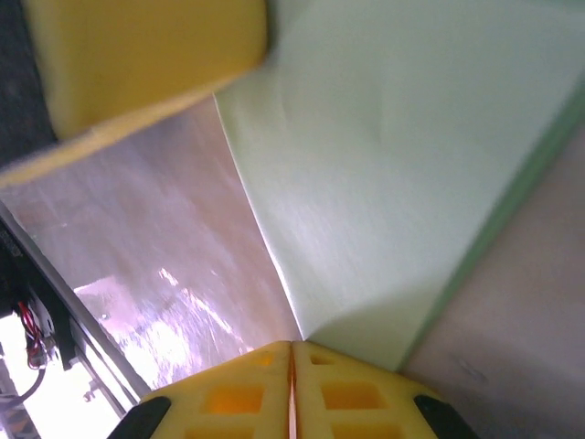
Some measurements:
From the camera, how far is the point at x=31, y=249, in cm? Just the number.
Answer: 26.7
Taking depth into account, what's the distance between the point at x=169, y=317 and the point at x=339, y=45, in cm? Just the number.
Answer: 11.7
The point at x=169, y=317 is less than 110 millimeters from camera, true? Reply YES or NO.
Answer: NO
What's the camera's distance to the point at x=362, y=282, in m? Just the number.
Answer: 0.073
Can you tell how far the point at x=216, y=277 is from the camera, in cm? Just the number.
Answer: 10.9
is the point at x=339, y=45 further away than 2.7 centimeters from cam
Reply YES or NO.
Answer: YES
